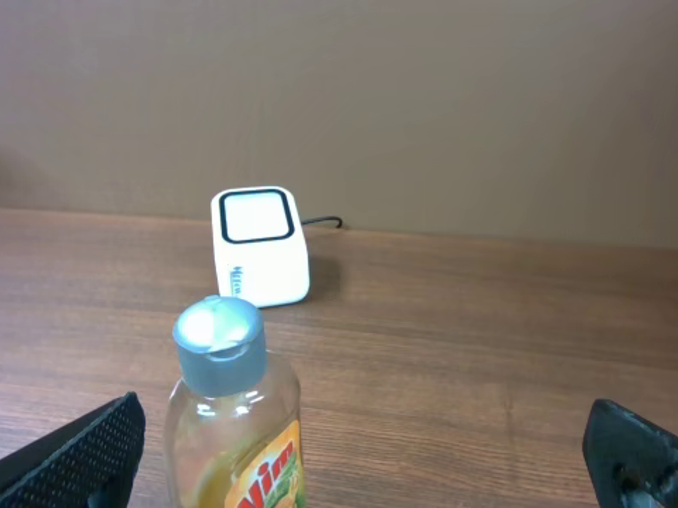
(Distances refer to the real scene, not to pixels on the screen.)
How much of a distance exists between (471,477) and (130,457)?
25.3 cm

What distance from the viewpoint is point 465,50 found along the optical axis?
1.660 feet

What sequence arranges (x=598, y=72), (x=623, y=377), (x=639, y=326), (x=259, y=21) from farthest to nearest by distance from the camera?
(x=259, y=21) > (x=598, y=72) > (x=639, y=326) > (x=623, y=377)

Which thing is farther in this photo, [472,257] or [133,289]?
[472,257]

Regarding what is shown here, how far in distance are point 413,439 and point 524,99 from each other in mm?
403

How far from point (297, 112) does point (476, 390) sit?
39.6cm

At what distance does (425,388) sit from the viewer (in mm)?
359

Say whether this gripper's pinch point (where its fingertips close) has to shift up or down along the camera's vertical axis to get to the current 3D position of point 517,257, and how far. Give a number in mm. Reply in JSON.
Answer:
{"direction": "up", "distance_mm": 30}

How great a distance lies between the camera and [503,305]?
45.9cm

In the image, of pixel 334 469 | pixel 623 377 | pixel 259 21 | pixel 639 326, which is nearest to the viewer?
pixel 334 469

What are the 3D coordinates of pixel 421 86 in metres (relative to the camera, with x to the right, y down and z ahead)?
(0.098, -0.197, 0.534)

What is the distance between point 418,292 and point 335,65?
11.26 inches

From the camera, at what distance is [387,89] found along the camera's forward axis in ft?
1.78

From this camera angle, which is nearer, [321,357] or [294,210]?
[321,357]

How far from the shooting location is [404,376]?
1.220 feet

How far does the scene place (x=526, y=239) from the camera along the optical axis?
59.5 centimetres

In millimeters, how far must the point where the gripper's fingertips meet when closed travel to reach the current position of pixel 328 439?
242

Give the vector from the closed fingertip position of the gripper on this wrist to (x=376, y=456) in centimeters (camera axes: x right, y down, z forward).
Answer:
(2.0, 10.0, 20.9)

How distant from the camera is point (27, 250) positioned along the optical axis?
59.2cm

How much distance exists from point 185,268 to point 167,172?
0.18 metres

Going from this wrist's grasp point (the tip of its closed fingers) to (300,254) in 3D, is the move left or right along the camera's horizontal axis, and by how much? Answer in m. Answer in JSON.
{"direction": "left", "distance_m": 0.043}

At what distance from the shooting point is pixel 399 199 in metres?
0.60

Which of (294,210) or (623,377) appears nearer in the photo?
(623,377)

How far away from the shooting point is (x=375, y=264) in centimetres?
54.3

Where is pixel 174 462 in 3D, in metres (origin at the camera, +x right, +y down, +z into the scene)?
(-0.062, 0.079, 0.176)

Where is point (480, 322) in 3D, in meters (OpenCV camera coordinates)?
(0.138, 0.066, 0.435)

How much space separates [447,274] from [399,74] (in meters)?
0.24
